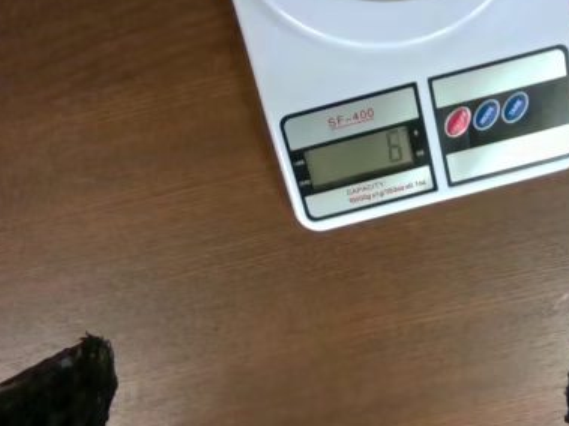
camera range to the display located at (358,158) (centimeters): 23.9
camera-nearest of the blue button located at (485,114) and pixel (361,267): blue button located at (485,114)
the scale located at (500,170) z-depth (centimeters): 23.5
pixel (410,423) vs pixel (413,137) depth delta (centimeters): 5.4
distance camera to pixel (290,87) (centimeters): 23.3
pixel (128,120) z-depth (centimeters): 26.9
